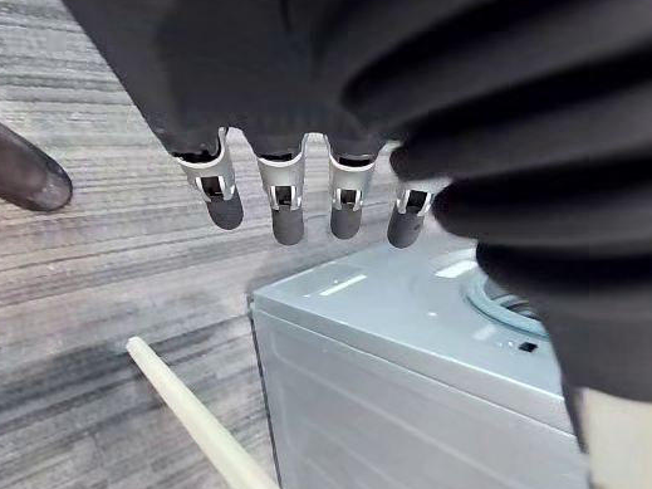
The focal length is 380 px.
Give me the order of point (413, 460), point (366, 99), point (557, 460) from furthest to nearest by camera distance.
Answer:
point (413, 460) > point (557, 460) > point (366, 99)

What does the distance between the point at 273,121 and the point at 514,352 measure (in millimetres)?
327

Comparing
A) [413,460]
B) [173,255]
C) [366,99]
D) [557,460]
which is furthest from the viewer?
[173,255]

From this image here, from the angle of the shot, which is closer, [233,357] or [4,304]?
[4,304]

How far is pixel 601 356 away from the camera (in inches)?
2.51

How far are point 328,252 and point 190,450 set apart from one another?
1.342 feet

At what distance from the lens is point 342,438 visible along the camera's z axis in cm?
53.2

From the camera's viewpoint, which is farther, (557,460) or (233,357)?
(233,357)

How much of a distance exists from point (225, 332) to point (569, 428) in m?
0.505

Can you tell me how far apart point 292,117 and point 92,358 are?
0.580 m

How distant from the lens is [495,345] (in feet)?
1.112

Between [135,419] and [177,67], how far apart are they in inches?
24.71

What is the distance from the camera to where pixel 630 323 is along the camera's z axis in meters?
0.056

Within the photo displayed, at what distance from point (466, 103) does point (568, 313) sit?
0.039 m

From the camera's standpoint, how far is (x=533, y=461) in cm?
30.3

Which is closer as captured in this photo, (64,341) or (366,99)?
(366,99)

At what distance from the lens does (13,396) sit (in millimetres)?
494

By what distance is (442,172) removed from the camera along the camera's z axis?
0.063m

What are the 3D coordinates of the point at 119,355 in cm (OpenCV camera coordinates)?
(-28.5, 15.6, 55.4)

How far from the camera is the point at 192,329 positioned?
603 mm

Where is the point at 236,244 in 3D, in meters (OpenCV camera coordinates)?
(-0.142, 0.002, 0.632)

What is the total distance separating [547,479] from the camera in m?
0.296

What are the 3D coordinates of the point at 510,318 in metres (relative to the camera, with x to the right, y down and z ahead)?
(0.192, 0.077, 0.377)
